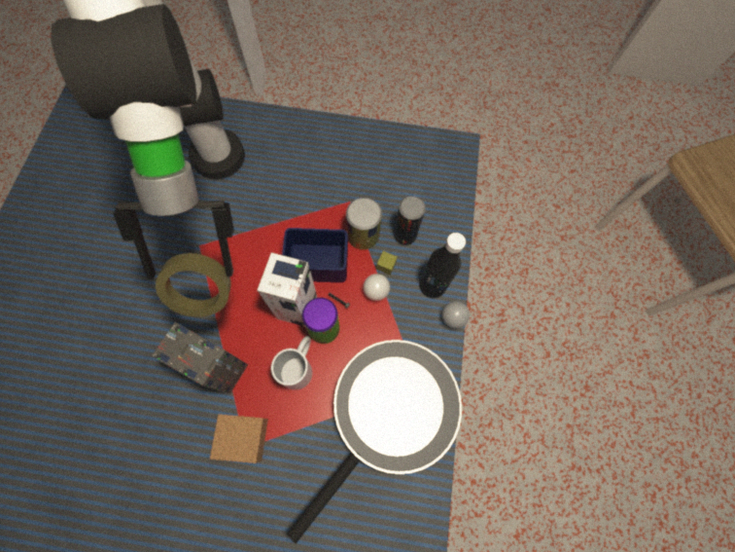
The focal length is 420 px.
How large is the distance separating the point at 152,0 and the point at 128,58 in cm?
26.9

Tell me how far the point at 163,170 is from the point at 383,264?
507 mm

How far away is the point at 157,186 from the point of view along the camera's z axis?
49.5 centimetres

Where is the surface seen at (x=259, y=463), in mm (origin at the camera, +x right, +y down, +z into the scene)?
(-205, 355, 799)

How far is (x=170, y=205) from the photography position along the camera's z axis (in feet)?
1.68

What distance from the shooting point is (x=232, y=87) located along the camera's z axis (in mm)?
1953

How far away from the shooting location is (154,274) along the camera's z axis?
1.996ft

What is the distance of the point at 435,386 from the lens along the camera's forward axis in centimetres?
85.3

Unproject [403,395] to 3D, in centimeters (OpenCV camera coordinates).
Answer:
(7.3, 23.8, 84.5)

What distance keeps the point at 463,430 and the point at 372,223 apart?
3.091 feet

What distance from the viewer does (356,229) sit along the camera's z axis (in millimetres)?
860

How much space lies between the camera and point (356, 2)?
2161mm

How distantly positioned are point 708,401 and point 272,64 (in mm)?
2257

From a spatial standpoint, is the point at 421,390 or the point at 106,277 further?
the point at 106,277

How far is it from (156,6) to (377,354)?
655mm

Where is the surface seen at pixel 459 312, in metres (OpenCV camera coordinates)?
(0.184, 0.074, 0.852)

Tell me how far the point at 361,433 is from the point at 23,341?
0.72 metres

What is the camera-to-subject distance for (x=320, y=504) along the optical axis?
2.370 ft

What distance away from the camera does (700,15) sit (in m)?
1.72
